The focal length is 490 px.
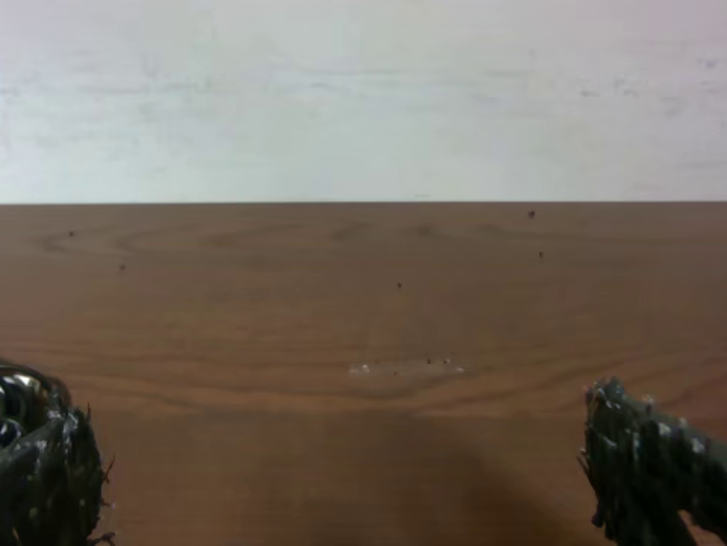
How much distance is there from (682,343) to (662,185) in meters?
0.297

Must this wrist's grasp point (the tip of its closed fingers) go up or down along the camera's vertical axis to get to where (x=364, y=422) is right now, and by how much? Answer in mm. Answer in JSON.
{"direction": "down", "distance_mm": 61}

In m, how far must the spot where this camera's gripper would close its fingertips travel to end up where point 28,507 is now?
0.050

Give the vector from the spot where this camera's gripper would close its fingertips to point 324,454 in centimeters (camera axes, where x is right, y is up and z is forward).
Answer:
(-1.7, -7.5, 20.0)

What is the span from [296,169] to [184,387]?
328 mm

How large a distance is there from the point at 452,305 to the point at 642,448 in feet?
1.153

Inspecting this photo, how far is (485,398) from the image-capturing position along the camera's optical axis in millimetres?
338

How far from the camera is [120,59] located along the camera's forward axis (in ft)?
1.711

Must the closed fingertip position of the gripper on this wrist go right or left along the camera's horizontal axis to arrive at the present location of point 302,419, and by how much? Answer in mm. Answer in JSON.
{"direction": "left", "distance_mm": 33}

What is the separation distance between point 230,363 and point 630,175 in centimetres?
51.8

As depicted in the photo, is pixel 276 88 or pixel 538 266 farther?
pixel 276 88

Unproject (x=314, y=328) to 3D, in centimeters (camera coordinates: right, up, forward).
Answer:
(-4.0, -4.5, 39.8)

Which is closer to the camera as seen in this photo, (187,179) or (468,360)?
(468,360)

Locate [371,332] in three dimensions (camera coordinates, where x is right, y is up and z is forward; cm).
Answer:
(0.6, -4.8, 39.4)

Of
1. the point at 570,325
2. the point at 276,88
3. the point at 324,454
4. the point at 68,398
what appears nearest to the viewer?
the point at 324,454

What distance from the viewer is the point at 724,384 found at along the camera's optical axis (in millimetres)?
354

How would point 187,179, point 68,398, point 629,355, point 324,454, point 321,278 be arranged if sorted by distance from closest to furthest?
point 324,454
point 68,398
point 629,355
point 321,278
point 187,179

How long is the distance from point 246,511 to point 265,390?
0.297ft

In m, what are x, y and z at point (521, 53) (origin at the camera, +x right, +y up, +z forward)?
(0.168, 0.234, 0.535)

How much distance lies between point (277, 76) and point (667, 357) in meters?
0.452

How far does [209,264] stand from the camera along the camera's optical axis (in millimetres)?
480

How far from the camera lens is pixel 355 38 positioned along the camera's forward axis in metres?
0.521

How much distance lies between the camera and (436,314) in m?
0.417

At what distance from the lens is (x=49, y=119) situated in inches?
21.68

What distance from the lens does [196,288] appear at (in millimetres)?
443

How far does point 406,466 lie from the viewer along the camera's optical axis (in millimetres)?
290

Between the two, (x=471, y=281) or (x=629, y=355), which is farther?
(x=471, y=281)
